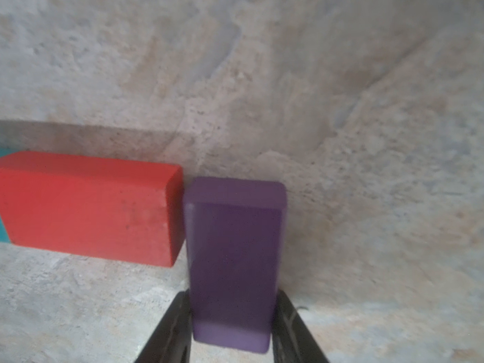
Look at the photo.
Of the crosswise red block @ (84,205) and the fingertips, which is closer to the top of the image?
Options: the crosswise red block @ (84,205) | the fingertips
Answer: the crosswise red block @ (84,205)
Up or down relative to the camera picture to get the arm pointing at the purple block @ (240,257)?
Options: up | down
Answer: up
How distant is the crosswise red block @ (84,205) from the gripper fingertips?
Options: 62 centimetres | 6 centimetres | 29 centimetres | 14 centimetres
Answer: 6 centimetres
